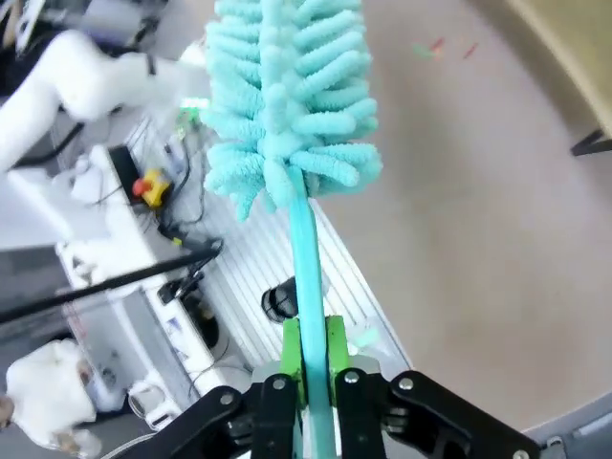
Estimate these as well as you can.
Prompt: Find the distance between the handle at (312, 356) and the camera.
Response: around 11.8 cm

Prompt: Estimate depth: the point at (444, 310).
Response: around 48.0 cm

Prompt: Compute the norm of the vector from the handle at (312, 356) to the point at (143, 302).
Response: around 91.8 cm

